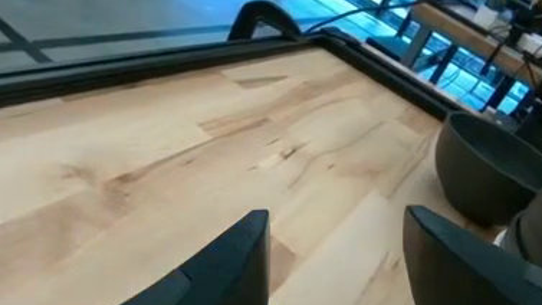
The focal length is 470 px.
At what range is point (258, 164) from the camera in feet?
1.351

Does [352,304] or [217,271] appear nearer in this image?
[217,271]

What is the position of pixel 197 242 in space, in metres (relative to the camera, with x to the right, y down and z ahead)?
(-0.048, 0.059, 0.308)

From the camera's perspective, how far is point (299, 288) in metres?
0.311

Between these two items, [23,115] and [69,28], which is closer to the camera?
[23,115]

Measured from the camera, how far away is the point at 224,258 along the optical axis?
0.079 m

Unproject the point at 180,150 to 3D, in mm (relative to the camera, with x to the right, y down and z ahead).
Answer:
(-73, -2, 384)

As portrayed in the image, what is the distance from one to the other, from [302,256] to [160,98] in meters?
0.204

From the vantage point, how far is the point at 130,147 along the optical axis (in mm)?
359

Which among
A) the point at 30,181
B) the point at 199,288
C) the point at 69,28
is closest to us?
the point at 199,288

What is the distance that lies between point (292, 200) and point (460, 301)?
31.5 centimetres

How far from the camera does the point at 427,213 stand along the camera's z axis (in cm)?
10.0

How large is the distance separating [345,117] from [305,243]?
26.4cm

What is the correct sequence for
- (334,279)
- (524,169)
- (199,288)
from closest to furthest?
(199,288) → (334,279) → (524,169)

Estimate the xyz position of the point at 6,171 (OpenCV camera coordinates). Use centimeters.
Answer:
(-16.3, 1.2, 29.3)

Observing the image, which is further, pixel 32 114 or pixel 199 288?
pixel 32 114

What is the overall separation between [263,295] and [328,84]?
0.576 meters

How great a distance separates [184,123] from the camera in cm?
41.9

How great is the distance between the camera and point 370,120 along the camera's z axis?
0.608m

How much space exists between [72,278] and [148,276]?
0.041 meters

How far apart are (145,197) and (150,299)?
26.6 centimetres

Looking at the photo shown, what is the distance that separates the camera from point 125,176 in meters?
0.332

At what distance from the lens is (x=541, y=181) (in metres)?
0.502
